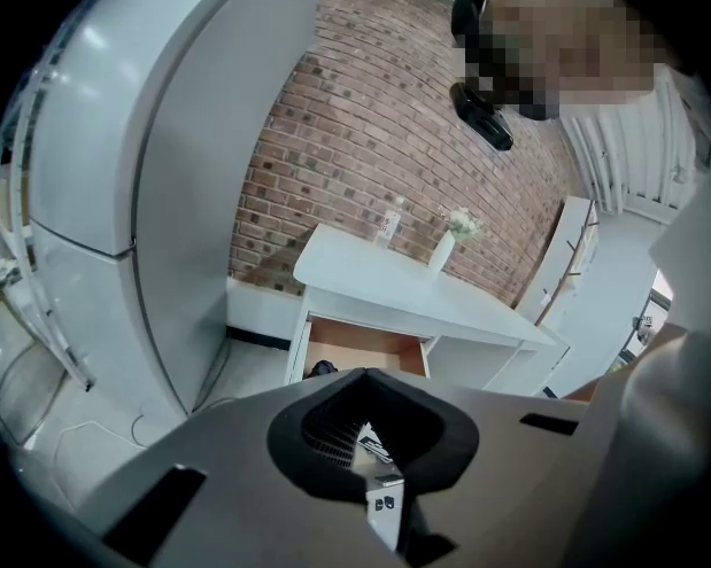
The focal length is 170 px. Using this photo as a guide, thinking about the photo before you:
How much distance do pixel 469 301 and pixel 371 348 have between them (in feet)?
1.223

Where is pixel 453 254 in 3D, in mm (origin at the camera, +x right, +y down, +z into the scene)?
(571, -176, 924)

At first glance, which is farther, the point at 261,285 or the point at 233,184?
the point at 261,285

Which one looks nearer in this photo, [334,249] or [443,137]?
[334,249]

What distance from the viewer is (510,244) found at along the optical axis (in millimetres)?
978

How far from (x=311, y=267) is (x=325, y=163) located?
0.615 m

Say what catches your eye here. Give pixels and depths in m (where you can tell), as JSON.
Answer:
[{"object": "table", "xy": [418, 289]}, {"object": "vase", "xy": [449, 240], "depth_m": 0.711}, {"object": "drawer", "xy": [366, 345], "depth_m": 0.413}, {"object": "large white cabinet", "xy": [144, 164]}, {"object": "bottle", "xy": [388, 223], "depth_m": 0.659}]

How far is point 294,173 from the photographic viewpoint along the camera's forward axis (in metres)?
0.622

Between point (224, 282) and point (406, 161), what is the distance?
975 mm

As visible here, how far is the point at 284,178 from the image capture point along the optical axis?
0.622 m

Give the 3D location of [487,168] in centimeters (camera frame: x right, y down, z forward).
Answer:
(73.7, -65.8, 71.7)

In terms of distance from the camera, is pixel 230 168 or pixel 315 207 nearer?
pixel 230 168

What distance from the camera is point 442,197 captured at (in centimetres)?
76.8

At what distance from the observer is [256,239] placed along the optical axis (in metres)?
0.707

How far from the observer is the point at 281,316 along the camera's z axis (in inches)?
33.43

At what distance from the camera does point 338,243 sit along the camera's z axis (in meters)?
0.478

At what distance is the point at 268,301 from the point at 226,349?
36.5cm

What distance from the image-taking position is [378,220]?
0.772 m
